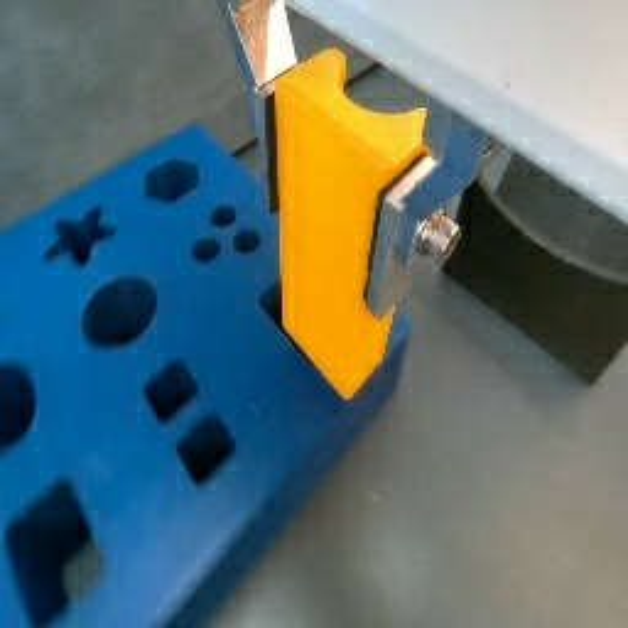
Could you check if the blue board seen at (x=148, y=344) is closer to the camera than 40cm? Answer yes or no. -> Yes
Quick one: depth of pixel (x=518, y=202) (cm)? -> 32.7cm
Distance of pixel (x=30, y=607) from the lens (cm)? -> 15.6cm
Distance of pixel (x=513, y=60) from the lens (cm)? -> 6.3cm
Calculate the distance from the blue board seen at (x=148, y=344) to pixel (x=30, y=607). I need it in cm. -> 9.9cm
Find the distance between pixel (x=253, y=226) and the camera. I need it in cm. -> 26.0cm
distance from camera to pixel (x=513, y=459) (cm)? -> 23.1cm
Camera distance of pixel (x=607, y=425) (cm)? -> 24.2cm
